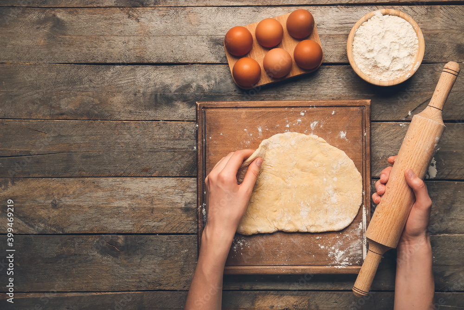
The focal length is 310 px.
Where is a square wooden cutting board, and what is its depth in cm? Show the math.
Location: (249, 135)
Endpoints: (261, 101), (320, 273)
Apparent size = sqrt((320 - 261)^2 + (273 - 101)^2) = 182 px
Real size ≈ 29.5 cm
Depth = focal length * real size / apparent size = 310 * 29.5 / 182 = 50.2 cm
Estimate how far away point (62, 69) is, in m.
0.543
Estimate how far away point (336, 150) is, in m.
0.496
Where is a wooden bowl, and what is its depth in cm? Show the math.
Location: (415, 62)
Endpoints: (348, 60), (422, 36)
Apparent size = sqrt((422 - 348)^2 + (60 - 36)^2) = 78 px
Real size ≈ 12.3 cm
Depth = focal length * real size / apparent size = 310 * 12.3 / 78 = 48.9 cm
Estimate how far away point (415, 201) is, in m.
0.462
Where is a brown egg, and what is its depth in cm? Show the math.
Location: (307, 54)
Endpoints: (294, 47), (320, 61)
Apparent size = sqrt((320 - 294)^2 + (61 - 47)^2) = 30 px
Real size ≈ 4.7 cm
Depth = focal length * real size / apparent size = 310 * 4.7 / 30 = 48.6 cm
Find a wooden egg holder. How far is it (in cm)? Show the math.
Location: (262, 52)
Endpoints: (228, 67), (319, 40)
Apparent size = sqrt((319 - 228)^2 + (67 - 40)^2) = 95 px
Real size ≈ 15.8 cm
Depth = focal length * real size / apparent size = 310 * 15.8 / 95 = 51.6 cm
